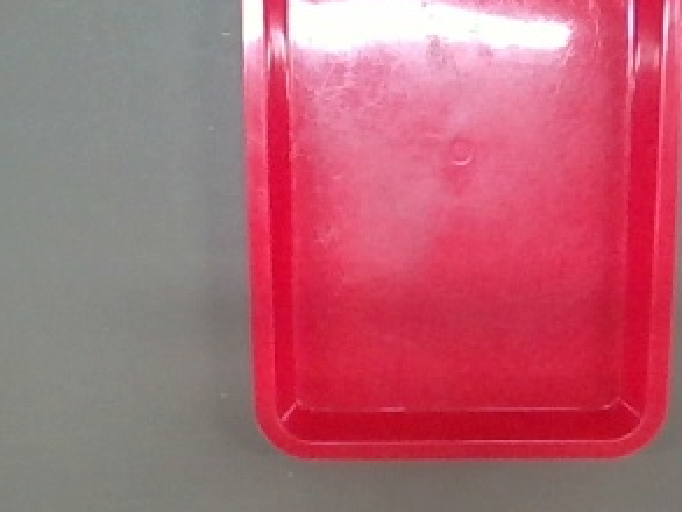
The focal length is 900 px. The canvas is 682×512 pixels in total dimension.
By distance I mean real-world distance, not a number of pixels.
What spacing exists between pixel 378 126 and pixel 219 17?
0.120 metres

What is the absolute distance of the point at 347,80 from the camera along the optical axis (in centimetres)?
57.3

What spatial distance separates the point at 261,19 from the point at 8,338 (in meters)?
0.273

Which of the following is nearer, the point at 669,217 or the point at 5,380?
the point at 669,217

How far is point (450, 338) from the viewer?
1.937 feet

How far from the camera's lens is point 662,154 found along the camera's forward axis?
53.7 centimetres

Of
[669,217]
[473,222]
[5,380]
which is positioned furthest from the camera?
[5,380]

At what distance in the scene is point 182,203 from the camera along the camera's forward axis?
0.594 meters

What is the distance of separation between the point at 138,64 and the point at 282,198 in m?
0.126

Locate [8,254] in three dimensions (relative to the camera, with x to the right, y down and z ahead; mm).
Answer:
(-219, -1, 607)

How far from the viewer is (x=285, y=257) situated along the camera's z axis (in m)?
0.580

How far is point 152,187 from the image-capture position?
59.4 centimetres

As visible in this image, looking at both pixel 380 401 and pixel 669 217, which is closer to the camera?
pixel 669 217

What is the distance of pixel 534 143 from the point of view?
57.0 cm

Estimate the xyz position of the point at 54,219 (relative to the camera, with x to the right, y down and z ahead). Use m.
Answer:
(-0.187, -0.023, 0.602)

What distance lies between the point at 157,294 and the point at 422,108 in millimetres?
213

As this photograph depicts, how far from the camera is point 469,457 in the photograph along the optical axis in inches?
22.46

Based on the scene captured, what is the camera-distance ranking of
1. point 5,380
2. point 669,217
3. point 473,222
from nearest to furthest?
point 669,217
point 473,222
point 5,380

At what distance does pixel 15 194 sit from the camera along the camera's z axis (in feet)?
1.971

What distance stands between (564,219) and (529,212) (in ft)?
0.076

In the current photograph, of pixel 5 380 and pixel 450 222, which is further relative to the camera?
pixel 5 380

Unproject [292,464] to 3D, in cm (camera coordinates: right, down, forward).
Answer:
(-3.3, 14.2, 61.5)

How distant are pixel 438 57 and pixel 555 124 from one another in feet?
0.279
